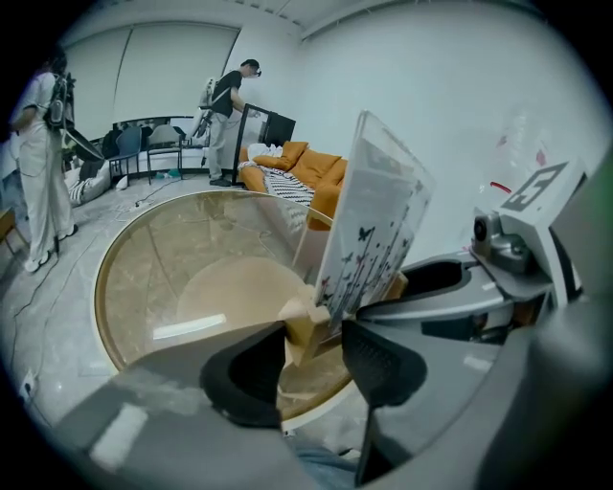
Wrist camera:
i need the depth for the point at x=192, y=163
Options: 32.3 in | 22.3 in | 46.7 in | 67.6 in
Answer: 67.6 in
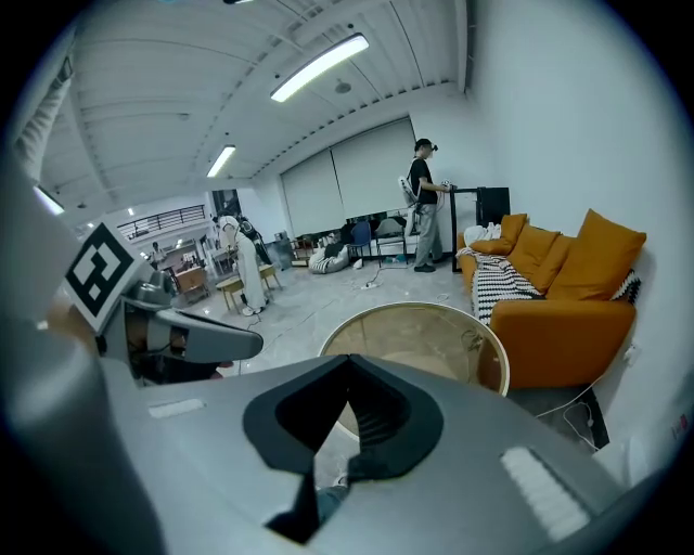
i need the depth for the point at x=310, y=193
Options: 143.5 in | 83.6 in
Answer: 143.5 in
